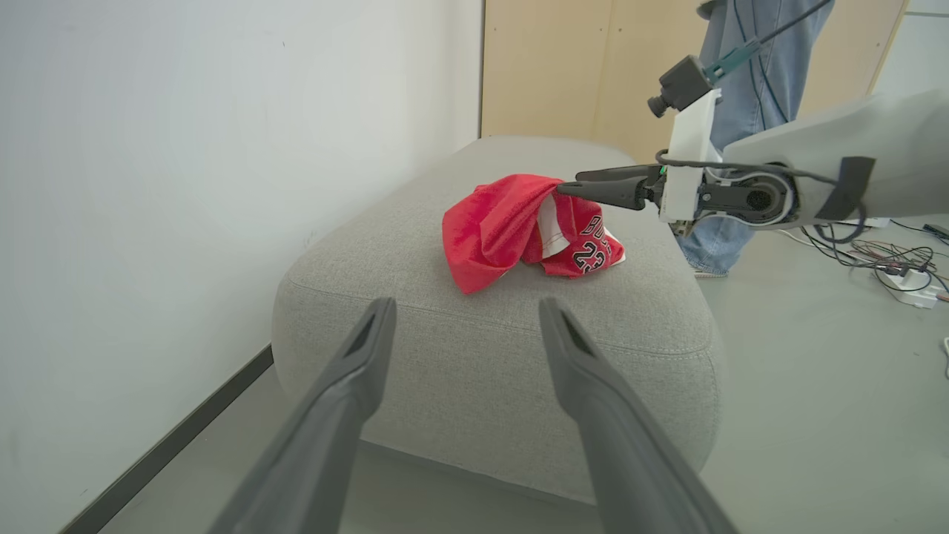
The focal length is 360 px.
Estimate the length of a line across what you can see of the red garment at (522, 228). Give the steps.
Physical size ≈ 17.5 cm
Edges: (443, 241), (601, 217)
Size in pixels = √((601 - 443)² + (241 - 217)²) = 160 px
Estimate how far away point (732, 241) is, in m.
1.050
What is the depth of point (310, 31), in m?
0.722
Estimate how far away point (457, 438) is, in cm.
43.4
